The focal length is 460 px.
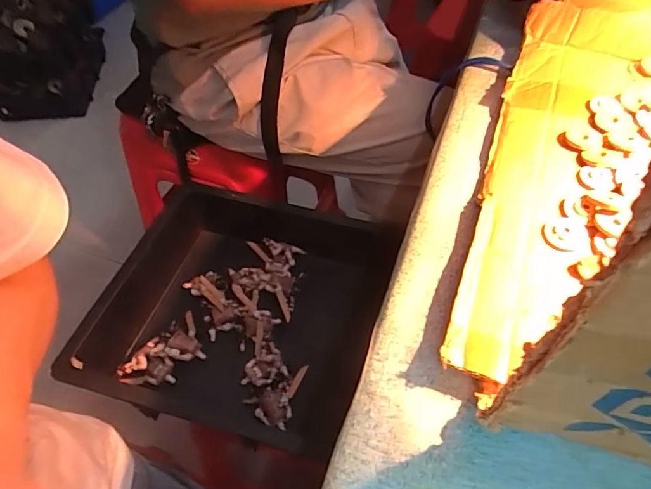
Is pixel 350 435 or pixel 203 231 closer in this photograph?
pixel 350 435

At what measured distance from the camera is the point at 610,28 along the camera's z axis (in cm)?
41.3

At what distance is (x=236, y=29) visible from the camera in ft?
2.029

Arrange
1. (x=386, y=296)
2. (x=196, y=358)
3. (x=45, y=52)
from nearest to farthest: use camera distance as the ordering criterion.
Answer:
(x=386, y=296)
(x=196, y=358)
(x=45, y=52)

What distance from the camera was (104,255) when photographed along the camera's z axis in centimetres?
127.5

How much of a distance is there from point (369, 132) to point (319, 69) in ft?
0.359

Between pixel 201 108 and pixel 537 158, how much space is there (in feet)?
1.523

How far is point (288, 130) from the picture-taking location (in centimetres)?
62.8

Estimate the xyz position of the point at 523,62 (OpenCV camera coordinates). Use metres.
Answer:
(0.188, -0.172, 0.433)

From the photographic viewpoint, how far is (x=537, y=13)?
1.398 feet

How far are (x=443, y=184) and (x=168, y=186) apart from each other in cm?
66.9

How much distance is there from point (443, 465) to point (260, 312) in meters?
0.401

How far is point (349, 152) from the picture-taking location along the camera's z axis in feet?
2.077

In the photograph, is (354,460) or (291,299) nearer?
(354,460)

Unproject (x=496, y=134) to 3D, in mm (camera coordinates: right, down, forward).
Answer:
(142, -91, 380)

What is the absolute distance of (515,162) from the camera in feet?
1.180

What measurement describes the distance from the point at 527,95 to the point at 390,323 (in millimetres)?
258

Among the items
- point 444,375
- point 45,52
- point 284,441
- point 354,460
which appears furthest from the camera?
point 45,52

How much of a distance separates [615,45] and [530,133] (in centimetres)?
14.3

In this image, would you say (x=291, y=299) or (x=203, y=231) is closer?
(x=291, y=299)

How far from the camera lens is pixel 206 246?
75.0 cm

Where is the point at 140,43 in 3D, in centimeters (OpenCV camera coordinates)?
(-27.7, -30.1, 70.3)

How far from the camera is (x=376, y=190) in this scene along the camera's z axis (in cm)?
72.2
